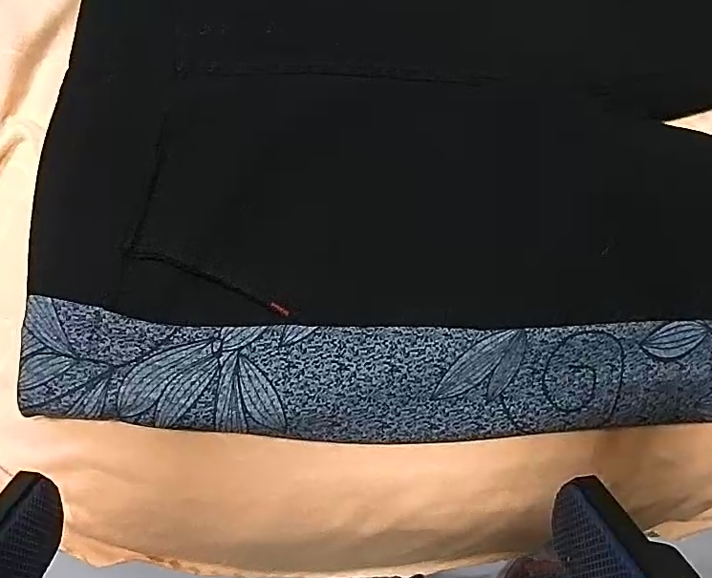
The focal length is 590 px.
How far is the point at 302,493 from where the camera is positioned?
300 mm

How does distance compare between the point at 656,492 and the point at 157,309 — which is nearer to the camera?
the point at 157,309

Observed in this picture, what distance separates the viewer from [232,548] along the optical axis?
0.313 m

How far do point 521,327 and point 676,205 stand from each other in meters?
0.128

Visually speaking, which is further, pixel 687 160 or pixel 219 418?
pixel 687 160

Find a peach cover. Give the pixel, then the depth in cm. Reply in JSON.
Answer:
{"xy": [299, 506], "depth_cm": 30.3}

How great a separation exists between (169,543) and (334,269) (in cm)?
18.5

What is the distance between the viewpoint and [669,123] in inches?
13.40

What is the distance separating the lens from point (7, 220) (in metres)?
0.286

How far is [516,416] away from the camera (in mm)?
287

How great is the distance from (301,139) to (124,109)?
99 millimetres

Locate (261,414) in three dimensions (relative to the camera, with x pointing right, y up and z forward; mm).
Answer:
(-44, -58, 268)

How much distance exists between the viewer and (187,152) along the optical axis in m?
0.288

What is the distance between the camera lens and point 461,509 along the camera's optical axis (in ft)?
1.039

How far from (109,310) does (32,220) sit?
0.235 ft

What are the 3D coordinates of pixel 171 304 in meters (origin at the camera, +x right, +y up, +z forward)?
(-0.088, -0.007, 0.273)

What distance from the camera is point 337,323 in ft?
0.910
